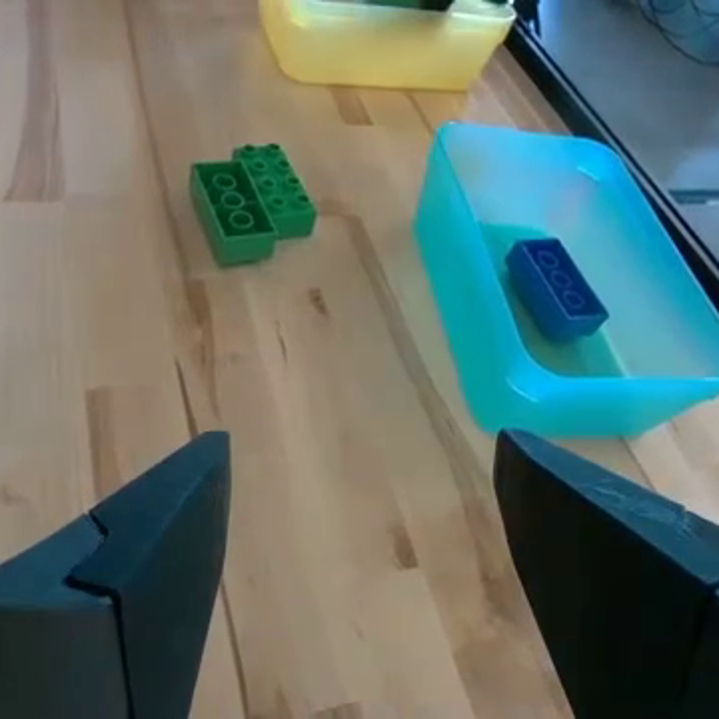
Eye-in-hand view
The direction the green block at [238, 228] must move sideways to be horizontally centred in the image is right.
The green block at [238, 228], when compared with the blue block at [564, 306] in the photo, sits on the left.
